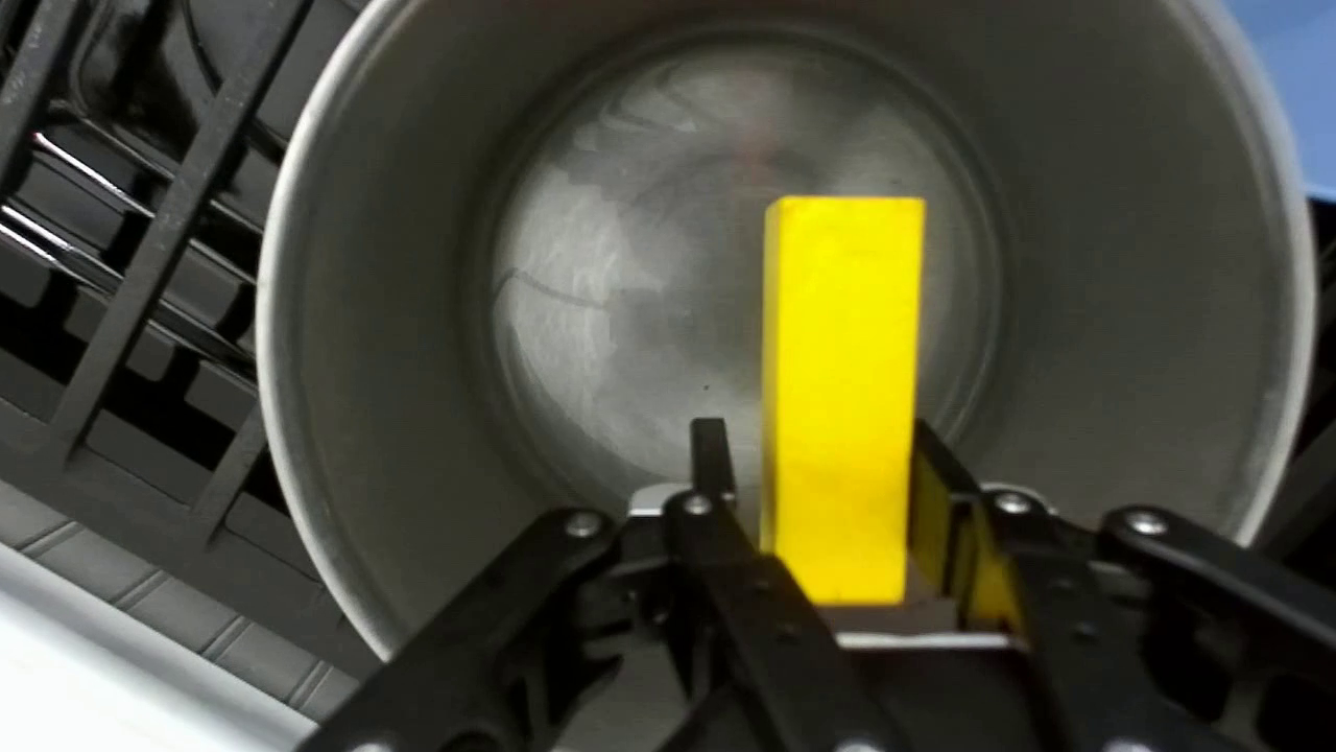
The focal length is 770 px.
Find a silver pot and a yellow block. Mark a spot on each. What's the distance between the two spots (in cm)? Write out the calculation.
Silver pot: at (549, 149), depth ≈ 21.7 cm
Yellow block: at (841, 241), depth ≈ 14.8 cm
Offset in the image plane ≈ 7.8 cm
Depth offset = 21.7 − 14.8 = 6.9 cm
Total distance = √(offset in the image plane² + depth offset²) = √(7.8² + 6.9²) = 10.4 cm
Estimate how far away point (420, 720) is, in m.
0.081
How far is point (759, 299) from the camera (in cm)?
22.8
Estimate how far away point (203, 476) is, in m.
0.260
